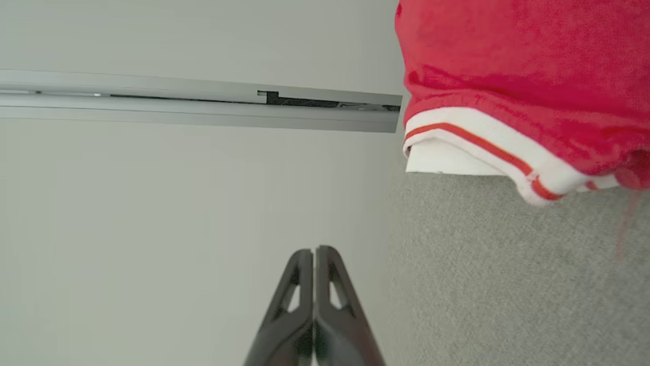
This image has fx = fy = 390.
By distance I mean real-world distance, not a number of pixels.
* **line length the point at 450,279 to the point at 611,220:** 5.5 inches
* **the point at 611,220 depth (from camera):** 6.3 inches
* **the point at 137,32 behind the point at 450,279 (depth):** 7.0 inches
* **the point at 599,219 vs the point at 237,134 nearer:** the point at 599,219
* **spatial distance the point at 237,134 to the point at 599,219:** 17.3 inches
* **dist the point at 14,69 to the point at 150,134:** 7.2 inches
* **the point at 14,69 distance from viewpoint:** 18.5 inches
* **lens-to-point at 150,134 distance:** 20.3 inches
